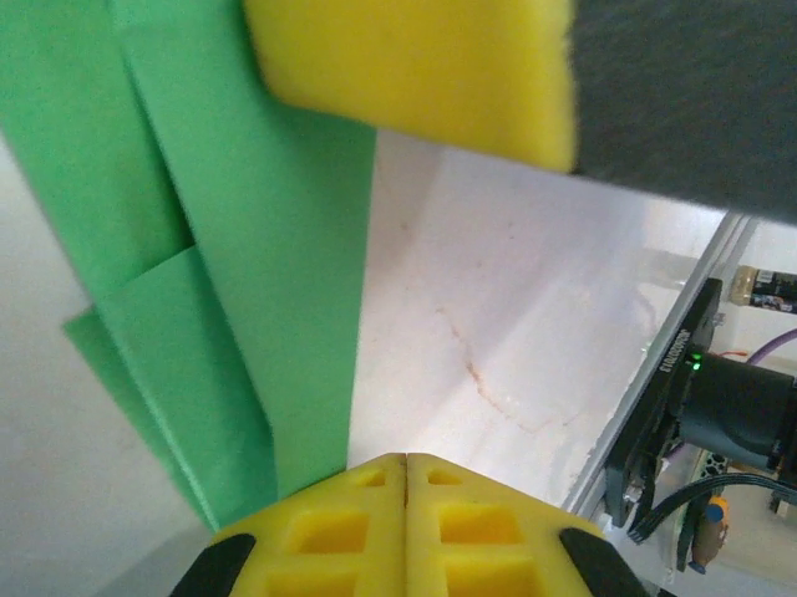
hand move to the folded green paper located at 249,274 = Left by 2 cm, up by 5 cm and back by 1 cm.
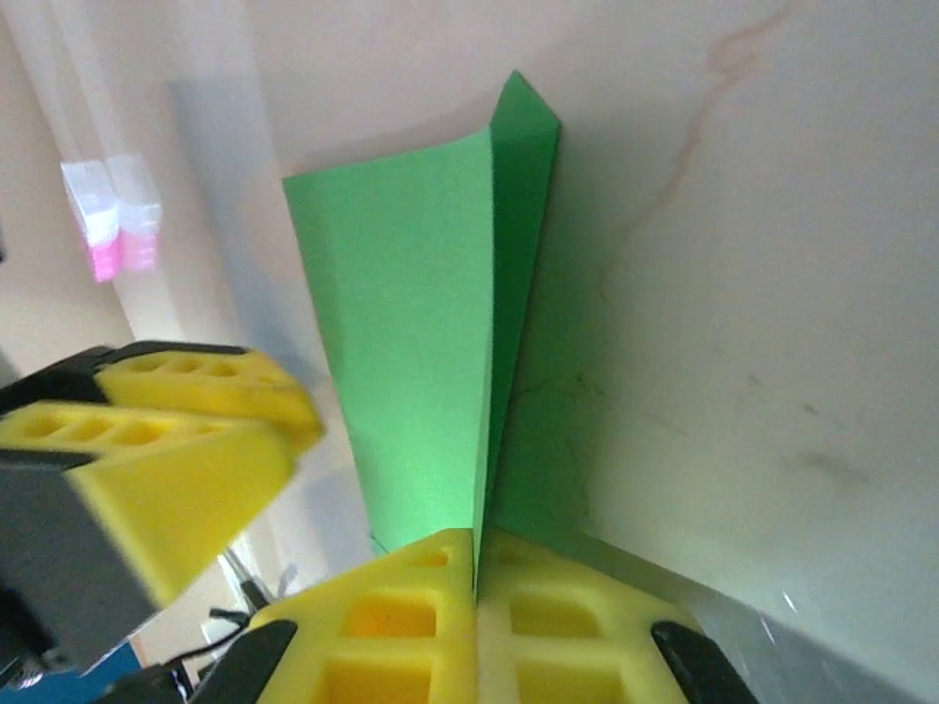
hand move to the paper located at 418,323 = Left by 1 cm, up by 3 cm and forward by 3 cm.
